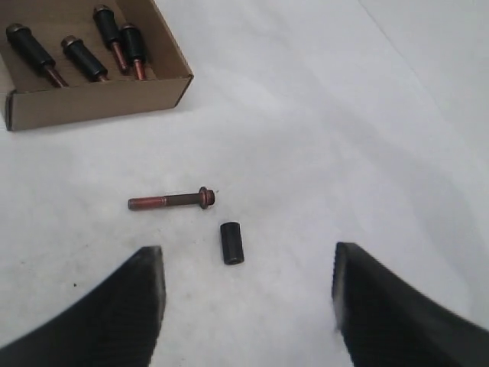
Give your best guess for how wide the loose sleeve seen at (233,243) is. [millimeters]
17 mm
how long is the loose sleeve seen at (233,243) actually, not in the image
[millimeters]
36 mm
